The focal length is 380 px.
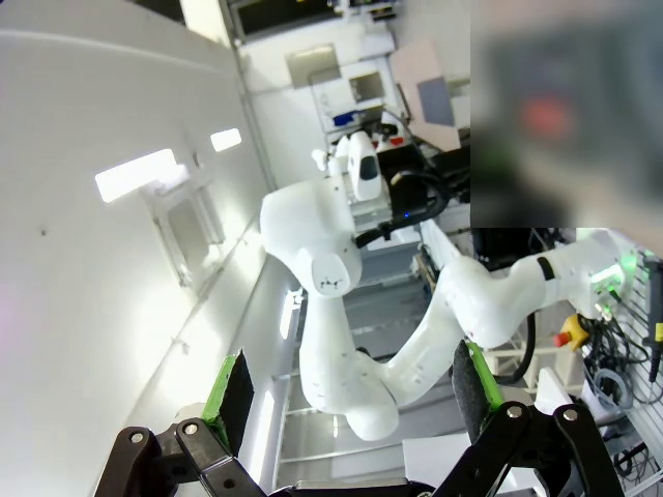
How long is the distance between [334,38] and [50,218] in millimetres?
4934

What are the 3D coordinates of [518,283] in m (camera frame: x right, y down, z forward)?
(0.371, 0.052, 0.689)

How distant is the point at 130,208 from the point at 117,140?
1.585 feet

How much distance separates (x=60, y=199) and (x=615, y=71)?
2.126m

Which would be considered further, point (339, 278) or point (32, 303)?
point (32, 303)

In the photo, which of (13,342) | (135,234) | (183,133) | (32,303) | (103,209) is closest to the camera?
(13,342)

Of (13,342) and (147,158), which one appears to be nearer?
(13,342)

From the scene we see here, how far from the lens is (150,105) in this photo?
2.664 meters

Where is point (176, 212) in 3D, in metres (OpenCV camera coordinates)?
(-1.193, -0.343, 2.755)

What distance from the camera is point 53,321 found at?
4.492 ft

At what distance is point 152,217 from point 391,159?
7.539 ft

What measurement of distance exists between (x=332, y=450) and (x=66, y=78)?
347.3cm

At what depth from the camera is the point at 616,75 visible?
313mm

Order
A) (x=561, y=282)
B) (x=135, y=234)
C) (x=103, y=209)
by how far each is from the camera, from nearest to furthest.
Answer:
(x=561, y=282), (x=103, y=209), (x=135, y=234)

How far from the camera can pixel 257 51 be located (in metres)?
5.150

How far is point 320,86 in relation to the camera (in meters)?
5.344

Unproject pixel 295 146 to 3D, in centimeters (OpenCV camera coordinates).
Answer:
(-54.1, -169.1, 562.2)

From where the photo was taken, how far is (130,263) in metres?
2.060

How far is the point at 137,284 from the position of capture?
82.08 inches

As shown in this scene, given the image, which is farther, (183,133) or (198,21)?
(198,21)

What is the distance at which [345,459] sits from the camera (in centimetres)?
289.6

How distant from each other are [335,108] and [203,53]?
7.166 feet

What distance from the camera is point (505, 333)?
675 mm
